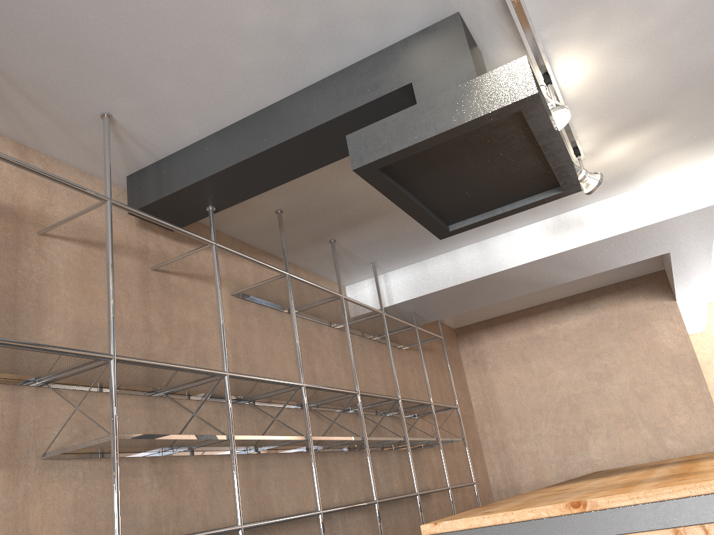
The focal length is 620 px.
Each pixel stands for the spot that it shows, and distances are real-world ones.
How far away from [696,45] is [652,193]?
136cm

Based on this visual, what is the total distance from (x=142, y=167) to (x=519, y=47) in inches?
64.0

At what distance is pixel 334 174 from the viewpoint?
300cm

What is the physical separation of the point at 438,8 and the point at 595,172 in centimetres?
145

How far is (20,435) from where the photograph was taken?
2.01 m

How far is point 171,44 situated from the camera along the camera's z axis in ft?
6.66

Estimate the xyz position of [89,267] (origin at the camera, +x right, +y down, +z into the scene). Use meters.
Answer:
(-1.08, 0.00, 2.49)

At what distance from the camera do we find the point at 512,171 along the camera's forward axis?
82.3 inches

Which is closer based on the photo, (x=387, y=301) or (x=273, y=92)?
(x=273, y=92)

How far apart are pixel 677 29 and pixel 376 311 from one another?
90.6 inches

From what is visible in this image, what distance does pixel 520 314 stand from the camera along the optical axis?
6444 millimetres

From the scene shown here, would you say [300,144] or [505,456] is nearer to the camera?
[300,144]

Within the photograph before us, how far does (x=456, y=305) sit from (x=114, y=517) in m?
3.23

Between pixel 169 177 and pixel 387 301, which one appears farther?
pixel 387 301

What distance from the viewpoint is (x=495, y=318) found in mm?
6557

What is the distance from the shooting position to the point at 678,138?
128 inches

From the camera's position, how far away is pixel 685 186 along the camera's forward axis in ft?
12.0

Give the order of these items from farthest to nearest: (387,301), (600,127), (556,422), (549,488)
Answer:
(556,422) → (387,301) → (600,127) → (549,488)

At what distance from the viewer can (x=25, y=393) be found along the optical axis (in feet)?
6.81

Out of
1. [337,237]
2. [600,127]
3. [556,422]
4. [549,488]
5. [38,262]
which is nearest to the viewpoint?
[38,262]

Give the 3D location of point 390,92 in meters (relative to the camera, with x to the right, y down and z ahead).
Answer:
(0.12, -0.61, 2.16)

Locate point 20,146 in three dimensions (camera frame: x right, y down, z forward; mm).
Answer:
(-1290, -459, 2371)

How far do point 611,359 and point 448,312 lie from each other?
2.13m
